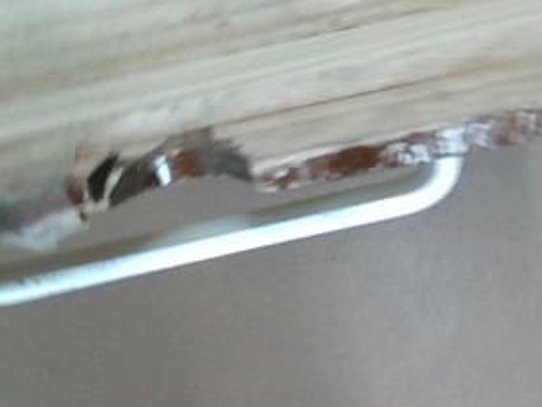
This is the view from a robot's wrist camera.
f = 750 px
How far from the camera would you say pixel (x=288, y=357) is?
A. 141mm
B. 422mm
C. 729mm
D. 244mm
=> B. 422mm
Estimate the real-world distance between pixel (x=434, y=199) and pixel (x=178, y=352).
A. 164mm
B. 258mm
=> A. 164mm
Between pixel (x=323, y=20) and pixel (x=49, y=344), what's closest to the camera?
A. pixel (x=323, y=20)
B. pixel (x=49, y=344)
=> A. pixel (x=323, y=20)
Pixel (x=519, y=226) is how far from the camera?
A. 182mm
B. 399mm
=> B. 399mm
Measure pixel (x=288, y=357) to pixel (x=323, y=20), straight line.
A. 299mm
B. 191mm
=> B. 191mm
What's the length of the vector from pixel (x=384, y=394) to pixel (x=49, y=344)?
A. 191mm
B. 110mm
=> A. 191mm
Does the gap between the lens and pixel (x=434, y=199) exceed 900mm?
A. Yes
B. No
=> B. No
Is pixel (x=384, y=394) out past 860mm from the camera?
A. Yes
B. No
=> B. No
